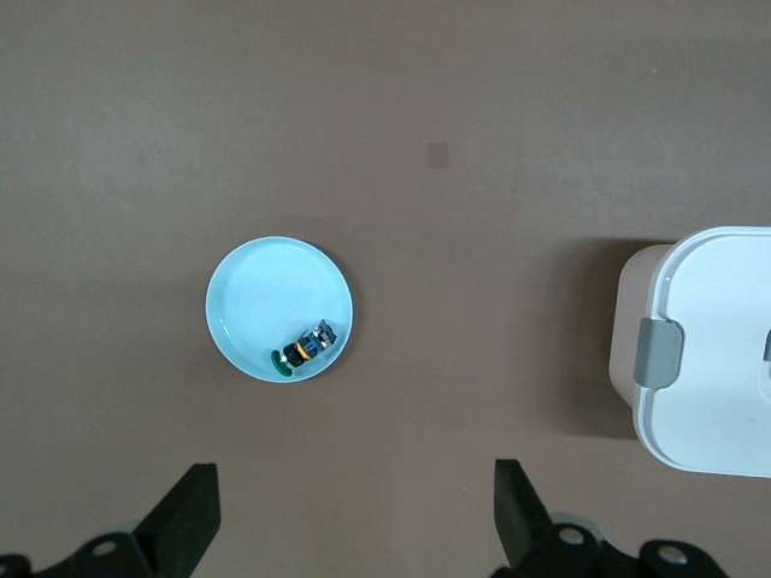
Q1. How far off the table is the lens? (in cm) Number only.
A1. 58.8

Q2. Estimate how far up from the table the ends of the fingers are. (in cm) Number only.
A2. 43.6

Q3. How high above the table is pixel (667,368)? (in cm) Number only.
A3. 15.4

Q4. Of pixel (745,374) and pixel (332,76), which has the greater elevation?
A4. pixel (745,374)

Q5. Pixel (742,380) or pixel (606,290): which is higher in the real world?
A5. pixel (742,380)

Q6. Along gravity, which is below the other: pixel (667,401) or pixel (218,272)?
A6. pixel (218,272)

